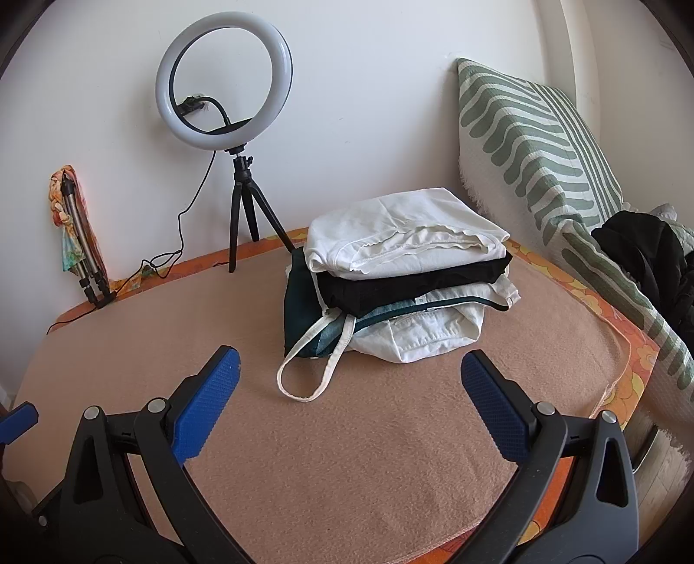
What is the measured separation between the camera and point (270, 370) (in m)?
0.270

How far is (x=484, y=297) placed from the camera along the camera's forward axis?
0.285 m

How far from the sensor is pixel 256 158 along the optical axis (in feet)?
1.632

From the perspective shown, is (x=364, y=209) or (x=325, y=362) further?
(x=364, y=209)

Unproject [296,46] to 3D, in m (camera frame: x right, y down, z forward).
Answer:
(-0.108, -0.472, 0.398)

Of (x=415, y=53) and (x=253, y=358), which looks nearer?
(x=253, y=358)

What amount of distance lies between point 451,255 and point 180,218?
53.5 centimetres

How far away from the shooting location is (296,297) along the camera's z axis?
29.8 cm

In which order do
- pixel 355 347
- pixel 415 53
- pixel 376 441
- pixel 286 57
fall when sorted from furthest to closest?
pixel 415 53
pixel 286 57
pixel 355 347
pixel 376 441

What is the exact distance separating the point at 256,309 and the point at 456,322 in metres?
0.266

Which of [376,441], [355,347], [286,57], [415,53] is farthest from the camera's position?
[415,53]

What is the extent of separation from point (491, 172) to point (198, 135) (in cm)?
62.4

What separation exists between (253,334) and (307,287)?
0.313 ft

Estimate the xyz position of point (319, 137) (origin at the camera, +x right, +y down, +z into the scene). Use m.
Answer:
(-0.063, -0.294, 0.521)

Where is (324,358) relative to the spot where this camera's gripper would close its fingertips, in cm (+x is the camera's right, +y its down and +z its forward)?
(-2.7, 5.4, 14.8)

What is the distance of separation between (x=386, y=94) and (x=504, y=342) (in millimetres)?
559

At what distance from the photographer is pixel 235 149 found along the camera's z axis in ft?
1.299

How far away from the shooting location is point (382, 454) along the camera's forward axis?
0.183 m

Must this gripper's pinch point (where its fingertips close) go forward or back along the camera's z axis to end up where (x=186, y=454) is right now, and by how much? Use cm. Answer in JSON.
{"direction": "back", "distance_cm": 7.3}

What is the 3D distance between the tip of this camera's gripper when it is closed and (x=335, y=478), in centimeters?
13.2

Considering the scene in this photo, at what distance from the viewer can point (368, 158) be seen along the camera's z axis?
1.905 feet

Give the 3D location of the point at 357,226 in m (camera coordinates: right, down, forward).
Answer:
(0.012, -0.064, 0.356)

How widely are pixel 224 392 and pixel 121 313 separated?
493 mm

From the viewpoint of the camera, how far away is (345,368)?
0.872 ft

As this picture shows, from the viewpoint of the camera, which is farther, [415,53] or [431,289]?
[415,53]

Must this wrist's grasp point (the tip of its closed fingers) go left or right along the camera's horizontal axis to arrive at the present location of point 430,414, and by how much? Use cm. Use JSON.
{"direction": "right", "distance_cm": 7.2}

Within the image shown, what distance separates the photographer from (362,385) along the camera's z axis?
246mm
